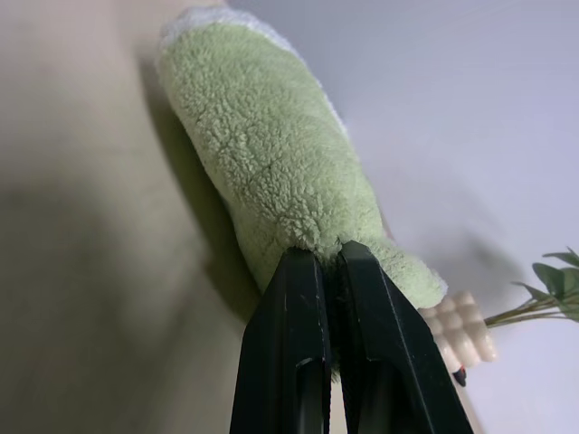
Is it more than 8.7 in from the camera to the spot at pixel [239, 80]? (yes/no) No
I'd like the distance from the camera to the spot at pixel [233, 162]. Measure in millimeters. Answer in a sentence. In this image, the depth of the spot at pixel [233, 162] is roughly 101 mm.
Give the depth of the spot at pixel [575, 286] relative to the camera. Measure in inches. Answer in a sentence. The range from the camera to the spot at pixel [575, 286] is 17.4 in.
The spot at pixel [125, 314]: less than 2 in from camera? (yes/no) No
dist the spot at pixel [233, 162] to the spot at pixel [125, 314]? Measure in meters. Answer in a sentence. In the real scene, the spot at pixel [233, 162] and the spot at pixel [125, 314] are separated by 0.048 m, point to point.
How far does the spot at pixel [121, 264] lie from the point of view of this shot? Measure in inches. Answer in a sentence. The depth of the spot at pixel [121, 264] is 3.2 in.
